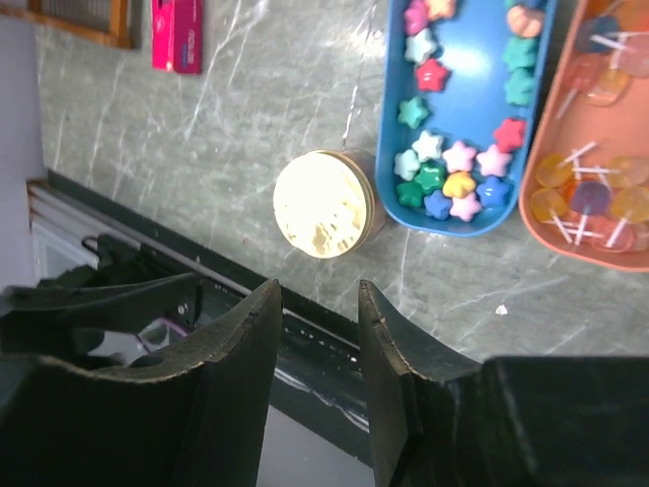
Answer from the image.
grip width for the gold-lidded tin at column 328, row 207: 0.09 m
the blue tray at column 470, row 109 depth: 0.29 m
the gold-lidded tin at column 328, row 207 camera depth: 0.30 m
